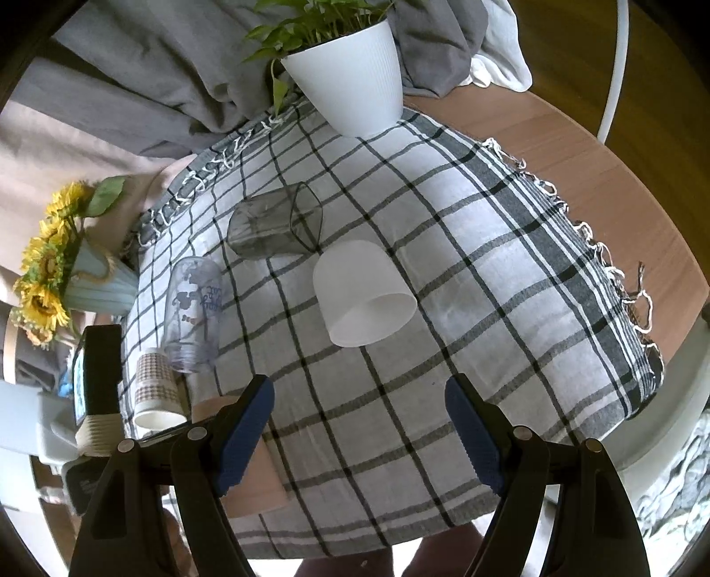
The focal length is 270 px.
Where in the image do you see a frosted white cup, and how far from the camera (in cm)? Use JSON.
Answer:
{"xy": [362, 295], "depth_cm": 17.7}

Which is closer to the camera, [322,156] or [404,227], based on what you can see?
[404,227]

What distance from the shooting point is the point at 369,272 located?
18.5cm

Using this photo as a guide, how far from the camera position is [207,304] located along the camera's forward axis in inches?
10.25

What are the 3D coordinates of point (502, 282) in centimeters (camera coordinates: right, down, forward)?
(12.1, -1.9, 20.9)

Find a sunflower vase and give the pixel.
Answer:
(96, 284)

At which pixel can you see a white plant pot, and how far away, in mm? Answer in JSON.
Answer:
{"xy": [351, 76], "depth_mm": 226}

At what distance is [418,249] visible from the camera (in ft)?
0.80

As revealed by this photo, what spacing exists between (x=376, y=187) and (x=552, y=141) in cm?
24.4

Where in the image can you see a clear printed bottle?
[193,311]

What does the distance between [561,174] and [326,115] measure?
30.8 cm

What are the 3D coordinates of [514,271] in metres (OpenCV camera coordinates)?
(0.134, -0.029, 0.208)

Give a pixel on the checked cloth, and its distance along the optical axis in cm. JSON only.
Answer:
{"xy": [488, 275], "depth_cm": 21.5}

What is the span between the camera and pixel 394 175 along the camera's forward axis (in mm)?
282

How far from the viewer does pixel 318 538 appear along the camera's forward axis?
0.18 meters

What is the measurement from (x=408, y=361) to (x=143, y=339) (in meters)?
0.43

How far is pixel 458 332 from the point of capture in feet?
0.69

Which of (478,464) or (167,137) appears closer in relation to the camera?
(478,464)

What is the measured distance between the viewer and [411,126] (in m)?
0.30

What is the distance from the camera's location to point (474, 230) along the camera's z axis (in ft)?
0.76

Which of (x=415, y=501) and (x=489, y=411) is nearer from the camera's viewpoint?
(x=489, y=411)

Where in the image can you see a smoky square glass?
[275,224]

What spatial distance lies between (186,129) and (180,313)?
34.8 centimetres
